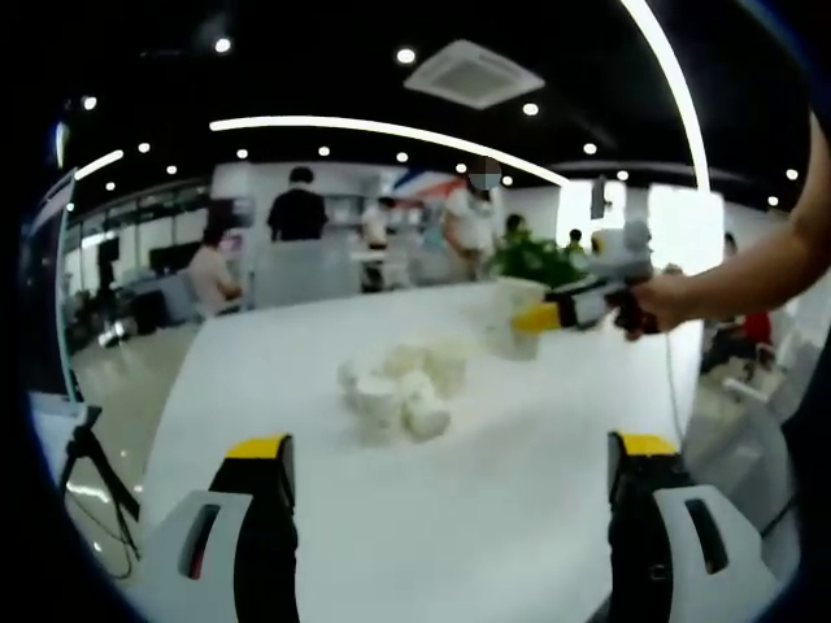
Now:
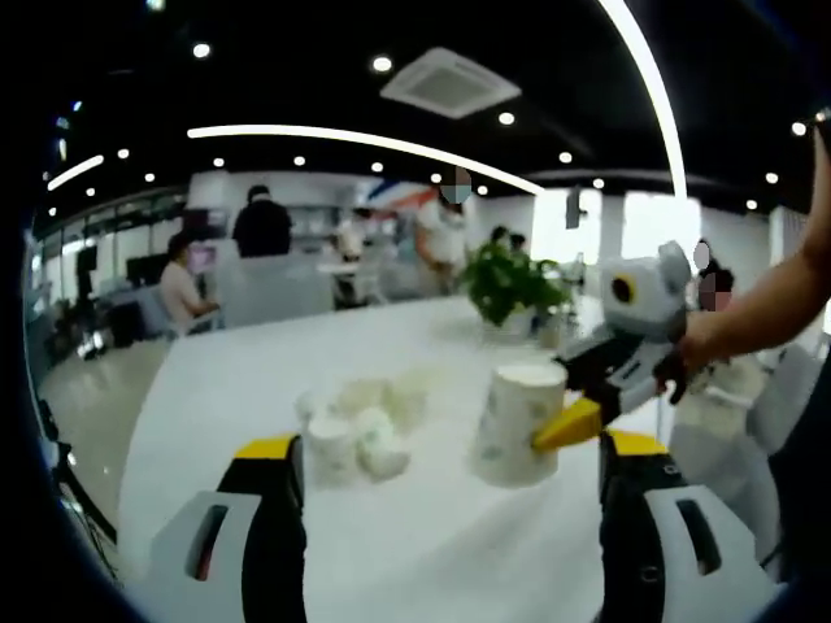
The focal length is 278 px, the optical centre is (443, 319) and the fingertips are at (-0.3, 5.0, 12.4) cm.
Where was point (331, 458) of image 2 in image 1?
[377, 416]
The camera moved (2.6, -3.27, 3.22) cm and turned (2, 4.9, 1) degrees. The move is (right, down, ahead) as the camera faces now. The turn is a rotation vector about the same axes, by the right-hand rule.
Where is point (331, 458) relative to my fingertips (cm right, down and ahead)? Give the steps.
Same point in image 1: (377, 416)
Lens distortion: too large to triangulate
Depth by eye: about 28.9 cm
Right of the camera: about -13.7 cm
Down from the camera: about 17.1 cm
From the fingertips = (right, down, depth) - fingertips = (-13.7, 17.1, 28.9) - (-0.3, 5.0, 12.4) = (-13.4, 12.1, 16.5) cm
Between the fingers? no
